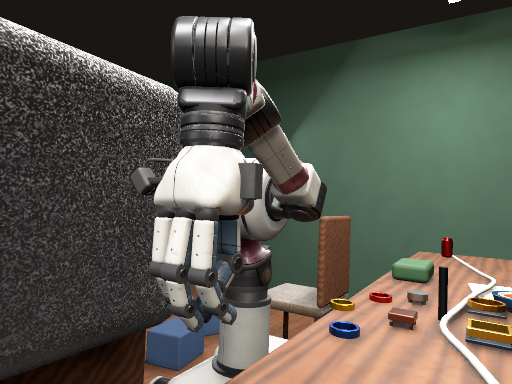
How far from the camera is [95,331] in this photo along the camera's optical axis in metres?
0.587

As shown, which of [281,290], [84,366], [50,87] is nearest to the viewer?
[50,87]

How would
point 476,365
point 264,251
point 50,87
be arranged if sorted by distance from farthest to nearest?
point 264,251 > point 476,365 > point 50,87

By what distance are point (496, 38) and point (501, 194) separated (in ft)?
4.855

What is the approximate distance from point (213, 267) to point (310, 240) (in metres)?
4.044

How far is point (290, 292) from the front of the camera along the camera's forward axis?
2.471 m

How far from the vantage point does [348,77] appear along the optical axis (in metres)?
4.087

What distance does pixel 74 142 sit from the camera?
549 millimetres

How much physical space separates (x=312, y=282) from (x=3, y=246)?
3.990m

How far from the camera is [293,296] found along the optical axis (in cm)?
236.5

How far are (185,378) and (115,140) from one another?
0.750 m

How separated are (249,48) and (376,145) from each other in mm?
3839

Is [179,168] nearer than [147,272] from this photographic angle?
Yes

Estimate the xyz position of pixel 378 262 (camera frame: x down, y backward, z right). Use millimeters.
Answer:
(761, -3808, 1323)

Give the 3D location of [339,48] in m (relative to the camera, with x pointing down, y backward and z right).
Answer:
(-1.694, -4.162, 0.985)

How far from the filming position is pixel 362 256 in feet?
12.800

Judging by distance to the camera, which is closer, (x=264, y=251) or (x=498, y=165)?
(x=264, y=251)

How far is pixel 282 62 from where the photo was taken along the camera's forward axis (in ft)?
14.966

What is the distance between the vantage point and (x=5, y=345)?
1.546ft

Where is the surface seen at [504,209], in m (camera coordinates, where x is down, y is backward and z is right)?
(0.161, -3.243, 2.285)

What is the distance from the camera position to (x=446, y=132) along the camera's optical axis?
3.525 metres

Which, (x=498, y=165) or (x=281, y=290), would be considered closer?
(x=281, y=290)

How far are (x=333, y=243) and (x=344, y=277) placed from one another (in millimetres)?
347
